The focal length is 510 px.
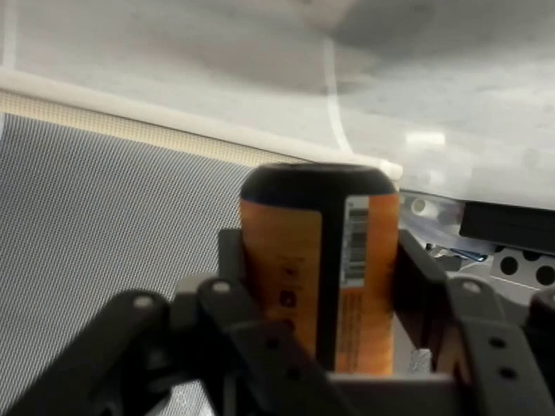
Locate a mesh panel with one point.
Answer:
(82, 250)

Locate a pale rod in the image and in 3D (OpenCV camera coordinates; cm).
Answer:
(130, 130), at (-9.9, -5.2, 33.6)

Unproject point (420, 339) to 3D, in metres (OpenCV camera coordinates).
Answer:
(0.038, 0.035, 0.144)

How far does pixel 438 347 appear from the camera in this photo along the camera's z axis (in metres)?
0.13

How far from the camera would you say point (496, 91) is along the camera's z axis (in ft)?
0.45

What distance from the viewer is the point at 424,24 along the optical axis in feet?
0.34

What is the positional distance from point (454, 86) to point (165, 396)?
0.11 metres

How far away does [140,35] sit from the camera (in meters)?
0.14

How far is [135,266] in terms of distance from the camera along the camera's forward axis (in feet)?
1.52

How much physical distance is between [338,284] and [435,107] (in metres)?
0.06

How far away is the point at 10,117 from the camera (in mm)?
397

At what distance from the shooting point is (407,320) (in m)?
0.15

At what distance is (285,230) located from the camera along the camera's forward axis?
0.14 m

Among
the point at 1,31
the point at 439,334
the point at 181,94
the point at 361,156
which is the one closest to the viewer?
the point at 439,334

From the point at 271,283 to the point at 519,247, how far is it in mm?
381

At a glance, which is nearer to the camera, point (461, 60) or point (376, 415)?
point (376, 415)

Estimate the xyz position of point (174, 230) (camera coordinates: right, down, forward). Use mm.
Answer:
(-97, 21, 477)

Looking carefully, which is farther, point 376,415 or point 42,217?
point 42,217

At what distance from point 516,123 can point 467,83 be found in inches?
1.67
